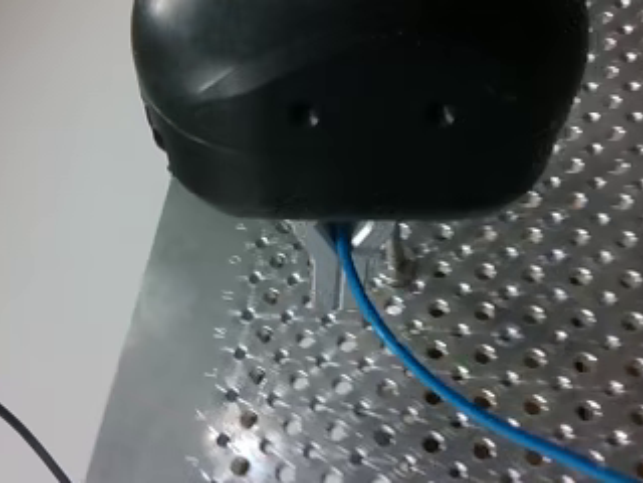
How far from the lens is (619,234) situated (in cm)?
28.6

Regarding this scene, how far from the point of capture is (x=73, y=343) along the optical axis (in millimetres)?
309

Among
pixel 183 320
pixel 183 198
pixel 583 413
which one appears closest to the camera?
pixel 583 413

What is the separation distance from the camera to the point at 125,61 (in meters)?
0.410

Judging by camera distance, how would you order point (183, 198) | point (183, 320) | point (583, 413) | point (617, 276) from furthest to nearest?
point (183, 198) > point (183, 320) > point (617, 276) > point (583, 413)

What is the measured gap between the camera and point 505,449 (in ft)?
0.817

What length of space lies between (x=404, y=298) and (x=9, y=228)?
236 millimetres

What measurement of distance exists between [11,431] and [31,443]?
0.015 m

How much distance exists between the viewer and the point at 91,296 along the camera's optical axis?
1.052 ft

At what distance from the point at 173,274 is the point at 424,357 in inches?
5.28

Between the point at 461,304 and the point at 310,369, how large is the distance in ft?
0.245

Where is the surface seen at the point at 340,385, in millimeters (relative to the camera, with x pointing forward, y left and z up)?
(275, -9, -65)

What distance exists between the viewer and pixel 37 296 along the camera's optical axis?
1.072 ft

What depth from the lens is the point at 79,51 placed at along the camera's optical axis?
42.4 centimetres

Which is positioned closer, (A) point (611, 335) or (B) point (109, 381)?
(A) point (611, 335)

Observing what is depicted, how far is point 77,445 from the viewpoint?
0.923 ft

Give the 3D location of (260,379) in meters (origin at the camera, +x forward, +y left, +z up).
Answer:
(0.282, 0.029, -0.064)

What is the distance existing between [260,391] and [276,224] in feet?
0.291

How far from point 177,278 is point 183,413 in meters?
0.071

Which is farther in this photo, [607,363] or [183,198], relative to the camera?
[183,198]

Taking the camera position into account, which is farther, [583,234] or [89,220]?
[89,220]

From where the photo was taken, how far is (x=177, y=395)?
0.282m

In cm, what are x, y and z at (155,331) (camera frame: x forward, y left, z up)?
(30.0, 8.3, -4.5)
